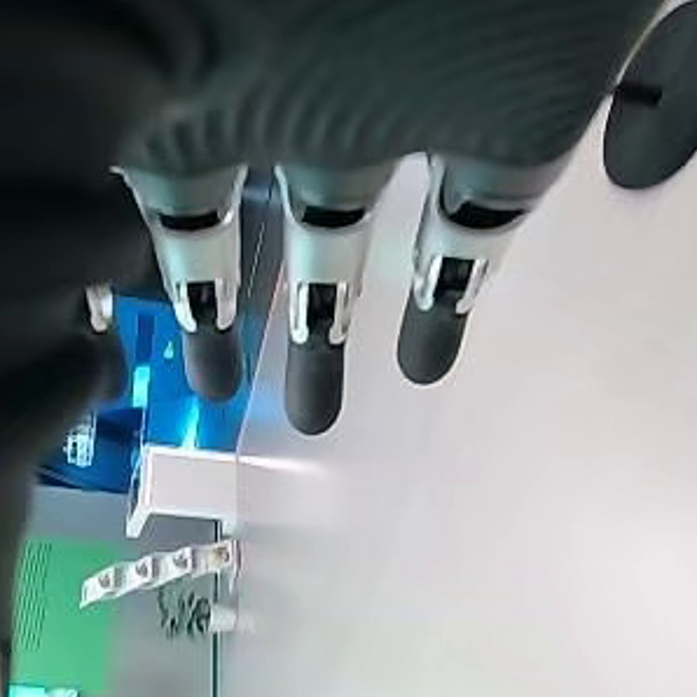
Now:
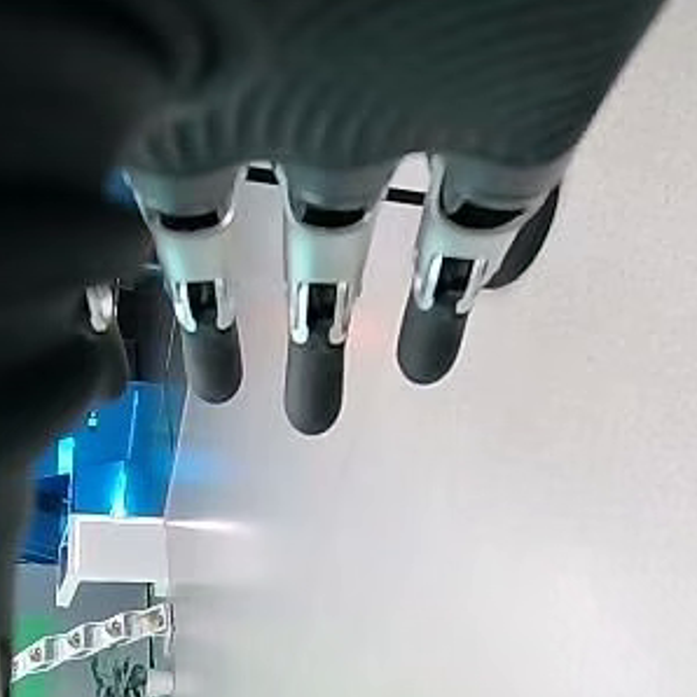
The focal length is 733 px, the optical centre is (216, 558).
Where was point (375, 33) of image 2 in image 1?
on the gripper
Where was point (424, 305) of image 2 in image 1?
on the gripper
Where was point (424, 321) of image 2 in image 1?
on the gripper
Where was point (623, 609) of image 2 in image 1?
out of view
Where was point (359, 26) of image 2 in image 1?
on the gripper
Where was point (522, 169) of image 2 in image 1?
on the gripper
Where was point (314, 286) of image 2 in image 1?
on the gripper
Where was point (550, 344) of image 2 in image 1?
out of view
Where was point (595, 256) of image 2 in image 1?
out of view
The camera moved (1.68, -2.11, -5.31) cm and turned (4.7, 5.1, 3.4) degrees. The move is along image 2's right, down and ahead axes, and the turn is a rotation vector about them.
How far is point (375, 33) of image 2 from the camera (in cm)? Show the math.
Match in image 1: it moves with the camera, so can't triangulate
Depth ~ 6.4 cm
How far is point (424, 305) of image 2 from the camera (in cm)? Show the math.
Match in image 1: it moves with the camera, so can't triangulate
Depth ~ 14.9 cm
